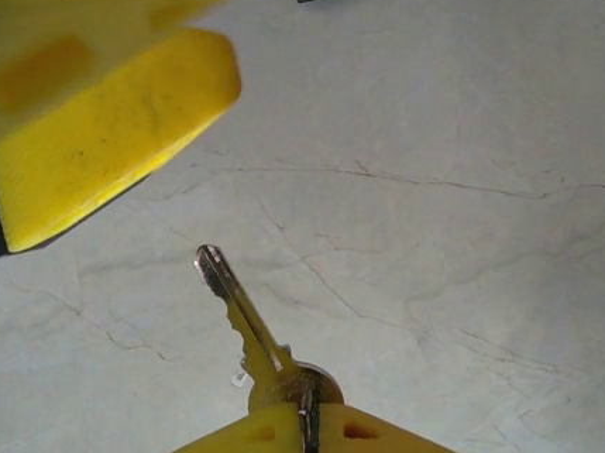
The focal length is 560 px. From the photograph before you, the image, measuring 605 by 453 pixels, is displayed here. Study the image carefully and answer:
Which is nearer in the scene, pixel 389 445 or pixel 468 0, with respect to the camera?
pixel 389 445

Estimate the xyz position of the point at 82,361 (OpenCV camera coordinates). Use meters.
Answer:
(-0.100, 0.061, 0.250)

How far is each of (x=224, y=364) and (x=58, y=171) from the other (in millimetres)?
124

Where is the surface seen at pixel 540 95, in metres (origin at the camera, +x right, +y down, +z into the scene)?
(0.078, -0.043, 0.181)

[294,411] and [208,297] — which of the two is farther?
[208,297]

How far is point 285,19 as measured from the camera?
0.730ft

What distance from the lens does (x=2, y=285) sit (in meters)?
0.275

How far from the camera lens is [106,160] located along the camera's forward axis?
0.391 feet

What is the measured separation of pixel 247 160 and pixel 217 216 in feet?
0.086

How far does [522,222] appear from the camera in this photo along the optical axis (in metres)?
0.180

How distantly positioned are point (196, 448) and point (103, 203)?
7.0 centimetres

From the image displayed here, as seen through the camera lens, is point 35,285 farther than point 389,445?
Yes

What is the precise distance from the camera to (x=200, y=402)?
8.78 inches

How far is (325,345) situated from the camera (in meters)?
0.204

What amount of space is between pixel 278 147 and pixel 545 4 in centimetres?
10.6

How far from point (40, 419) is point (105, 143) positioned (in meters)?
0.193

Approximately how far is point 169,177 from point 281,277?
6.9cm

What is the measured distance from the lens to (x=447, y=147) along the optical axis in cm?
19.2

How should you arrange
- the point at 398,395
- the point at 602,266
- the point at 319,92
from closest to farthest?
the point at 602,266 < the point at 398,395 < the point at 319,92

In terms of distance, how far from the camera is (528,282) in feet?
0.584

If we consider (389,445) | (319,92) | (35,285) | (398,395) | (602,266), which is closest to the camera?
(389,445)

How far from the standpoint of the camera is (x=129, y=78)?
0.389 ft

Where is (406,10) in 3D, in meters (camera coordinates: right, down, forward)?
(0.038, -0.079, 0.202)
